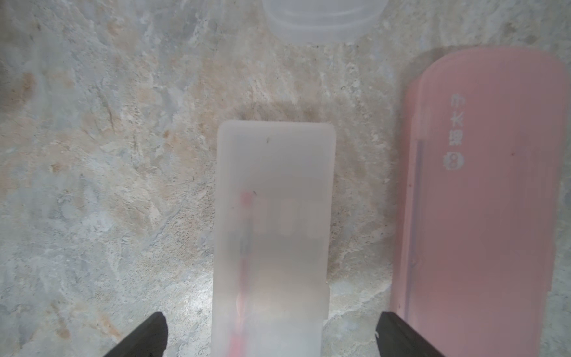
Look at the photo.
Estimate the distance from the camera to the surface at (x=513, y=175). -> 13.5 centimeters
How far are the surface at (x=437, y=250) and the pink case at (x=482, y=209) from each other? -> 3.3 centimeters
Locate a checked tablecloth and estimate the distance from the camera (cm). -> not in this picture
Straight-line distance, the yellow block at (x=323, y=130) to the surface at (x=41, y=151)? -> no yellow block visible
